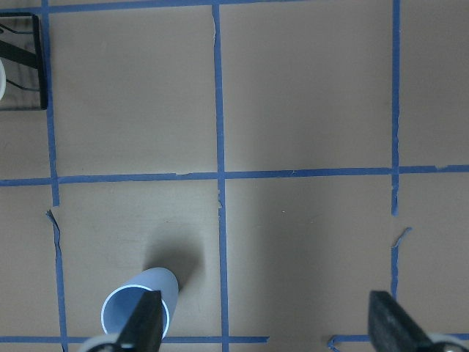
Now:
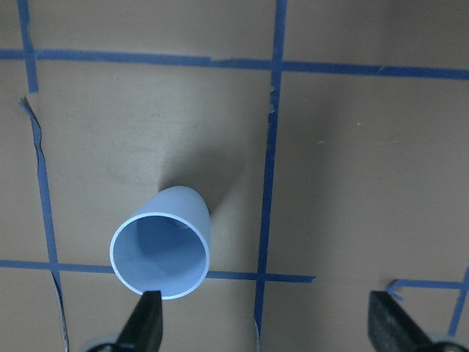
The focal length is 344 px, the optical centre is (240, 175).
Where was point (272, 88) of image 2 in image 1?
[219, 191]
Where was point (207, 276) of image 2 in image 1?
[181, 341]
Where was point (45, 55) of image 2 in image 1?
[65, 180]
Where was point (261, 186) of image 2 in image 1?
[219, 263]
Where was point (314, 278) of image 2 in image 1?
[267, 338]
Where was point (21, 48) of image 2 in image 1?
[49, 177]
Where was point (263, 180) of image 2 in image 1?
[220, 258]
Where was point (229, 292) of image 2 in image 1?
out of view
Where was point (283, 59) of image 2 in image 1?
[225, 171]
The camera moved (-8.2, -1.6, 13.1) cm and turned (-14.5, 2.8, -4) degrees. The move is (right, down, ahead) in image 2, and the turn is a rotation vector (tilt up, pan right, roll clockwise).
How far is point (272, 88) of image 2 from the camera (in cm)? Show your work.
Same point in image 1: (219, 191)
Lens distortion: small
Without the rotation = (219, 191) rotated by (14.5, -2.8, 4) degrees = (203, 101)
Disparity in x = 203 - 272 = -69 px
Pixels from centre = 203 - 240 = -37 px
Depth = (focal length · move right - pixels from centre · move ahead) / disparity = (344 · (-8.2) - (-37) · 13.1) / (-69) = (-2820.8 - (-484.7)) / (-69) = -2336.1 / (-69) = 33.9 cm
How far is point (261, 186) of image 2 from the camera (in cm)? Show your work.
Same point in image 1: (219, 263)
Lens distortion: small
Without the rotation = (219, 263) rotated by (14.5, -2.8, 4) degrees = (200, 172)
Disparity in x = 200 - 261 = -61 px
Pixels from centre = 200 - 240 = -40 px
Depth = (focal length · move right - pixels from centre · move ahead) / disparity = (344 · (-8.2) - (-40) · 13.1) / (-61) = (-2820.8 - (-524)) / (-61) = -2296.8 / (-61) = 37.7 cm
